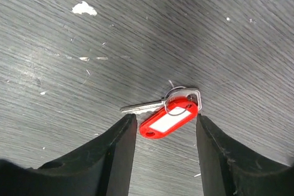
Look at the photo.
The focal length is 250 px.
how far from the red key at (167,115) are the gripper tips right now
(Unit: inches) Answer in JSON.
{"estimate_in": 0.5}
